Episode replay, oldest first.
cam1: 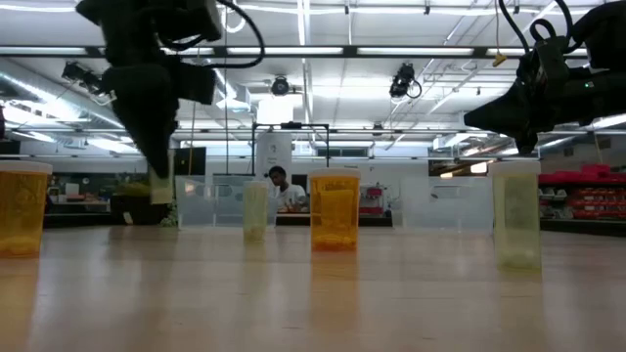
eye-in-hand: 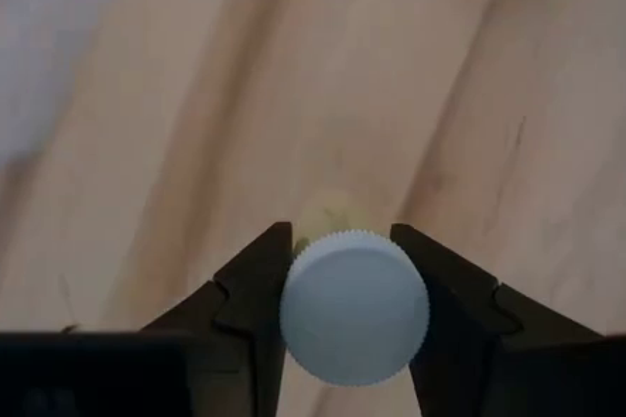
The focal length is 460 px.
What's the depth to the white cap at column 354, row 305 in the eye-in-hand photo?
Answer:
roughly 7.7 cm
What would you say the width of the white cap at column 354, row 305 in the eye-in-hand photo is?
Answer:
roughly 2.5 cm
